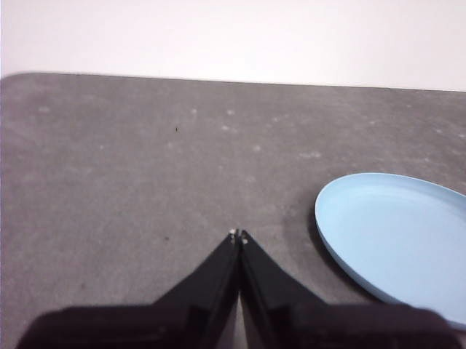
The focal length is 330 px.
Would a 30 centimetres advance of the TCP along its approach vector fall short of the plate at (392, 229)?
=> no
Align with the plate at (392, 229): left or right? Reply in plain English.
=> To reach the plate at (392, 229), the hand has to go right.
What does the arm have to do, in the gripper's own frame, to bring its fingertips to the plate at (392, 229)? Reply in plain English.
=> Measured from the fingertips in the gripper's own frame, the plate at (392, 229) lies 15.7 centimetres right, 10.1 centimetres down and 19.6 centimetres forward.
